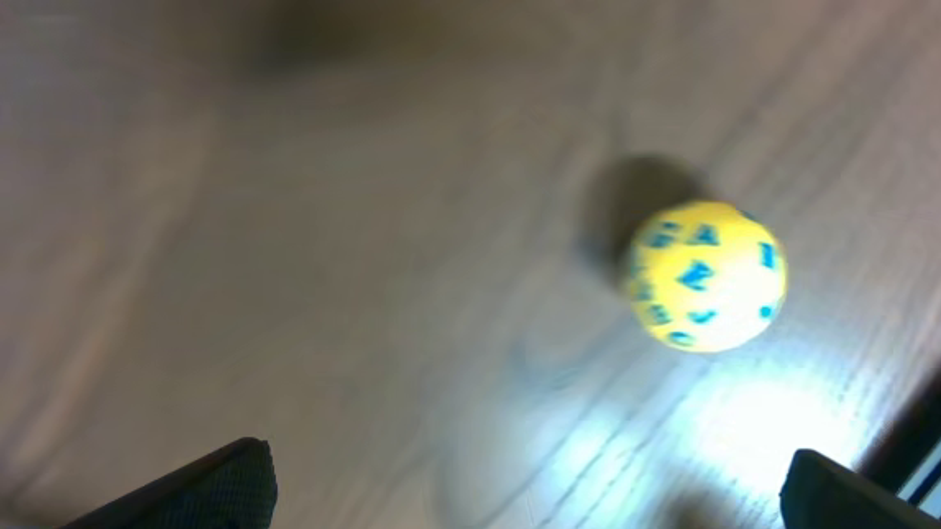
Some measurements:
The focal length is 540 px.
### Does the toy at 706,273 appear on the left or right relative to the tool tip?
right

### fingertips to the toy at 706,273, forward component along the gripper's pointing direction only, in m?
0.120

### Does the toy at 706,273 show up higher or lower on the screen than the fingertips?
higher

